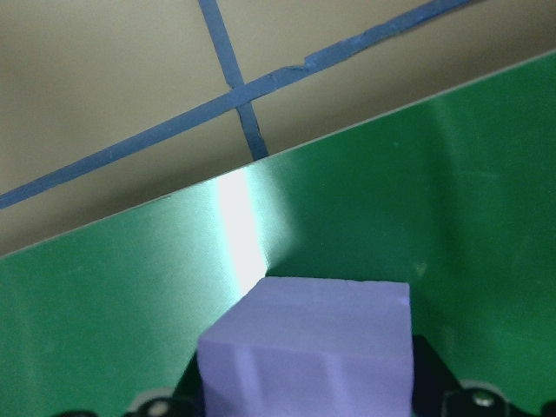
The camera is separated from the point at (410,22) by 204 mm.
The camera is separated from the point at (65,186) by 283 mm.
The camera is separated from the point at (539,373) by 158 mm.
